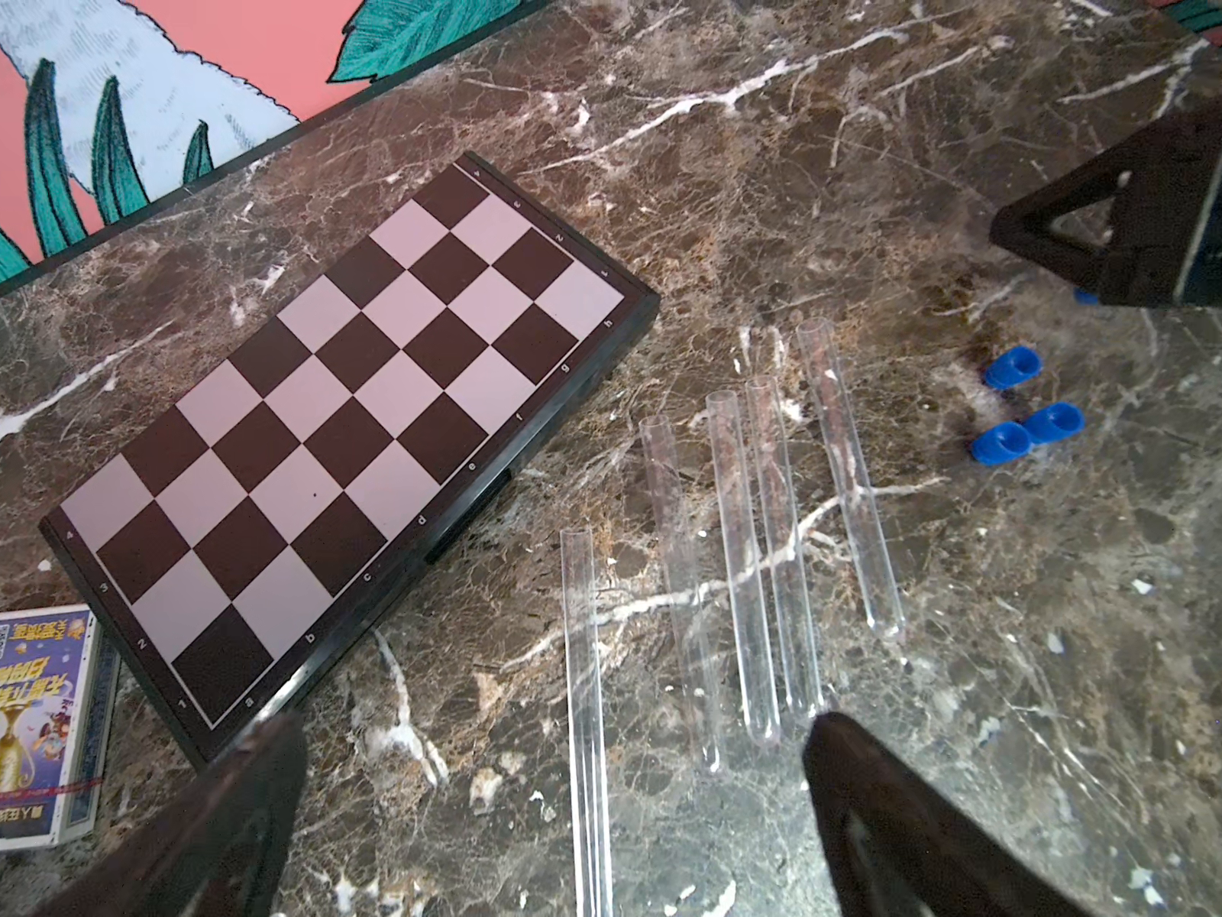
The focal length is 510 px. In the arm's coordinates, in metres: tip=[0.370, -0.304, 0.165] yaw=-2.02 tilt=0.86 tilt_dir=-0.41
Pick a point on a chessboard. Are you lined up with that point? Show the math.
Chessboard: pixel (287, 498)
Spot straight below the gripper: (561, 697)
Error right in the image ≈ -0.123 m
Error up in the image ≈ 0.078 m
Image right, in the arm's axes = (cos(yaw), sin(yaw)) = (cos(-2.02), sin(-2.02)) = (-0.434, -0.901)
Image up, in the arm's axes = (-sin(yaw), cos(yaw)) = (0.901, -0.434)
Move = error right * image right + error up * image up = -0.123 * (-0.434, -0.901) + 0.078 * (0.901, -0.434) = (0.124, 0.077) m
New position = tip + move = (0.370, -0.304) + (0.124, 0.077) = (0.494, -0.227) m
Distance to move = sqrt(0.124^2 + 0.077^2) = 0.146 m
Lined up (within 0.02 m)? 0.146 >= 0.02, so no
